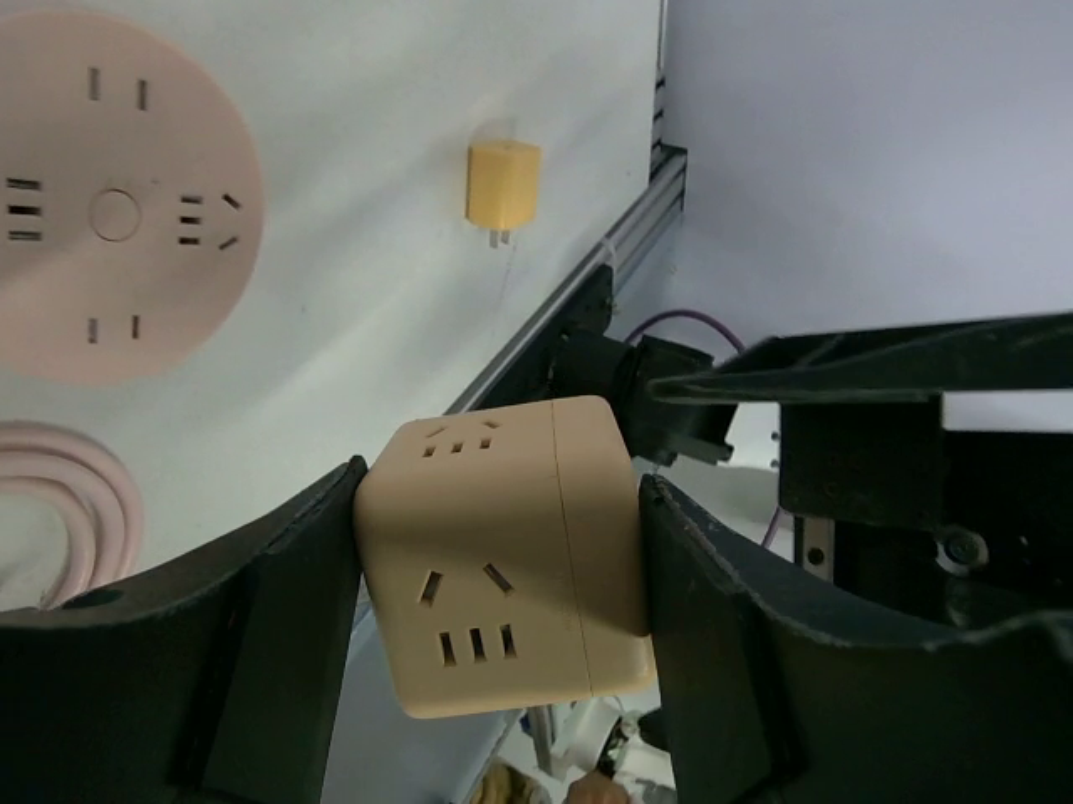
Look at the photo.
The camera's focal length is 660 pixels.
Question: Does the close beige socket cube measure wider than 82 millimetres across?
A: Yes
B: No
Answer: B: No

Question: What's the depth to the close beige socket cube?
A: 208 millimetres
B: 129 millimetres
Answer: B: 129 millimetres

